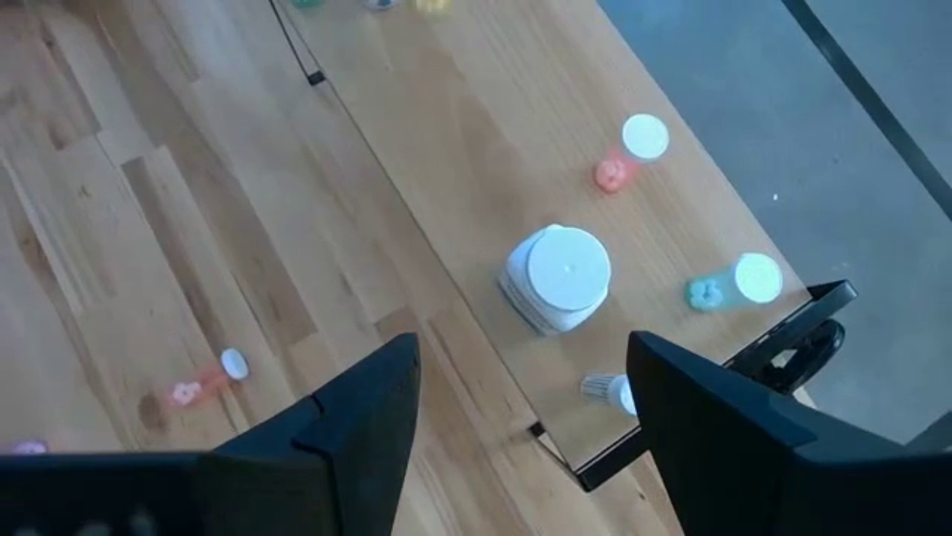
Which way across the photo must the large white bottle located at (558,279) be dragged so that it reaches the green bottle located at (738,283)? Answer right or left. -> Right.
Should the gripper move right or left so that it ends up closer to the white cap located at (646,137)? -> Right.
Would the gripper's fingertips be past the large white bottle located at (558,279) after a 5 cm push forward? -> No.
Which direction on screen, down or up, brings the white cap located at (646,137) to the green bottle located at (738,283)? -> Down.
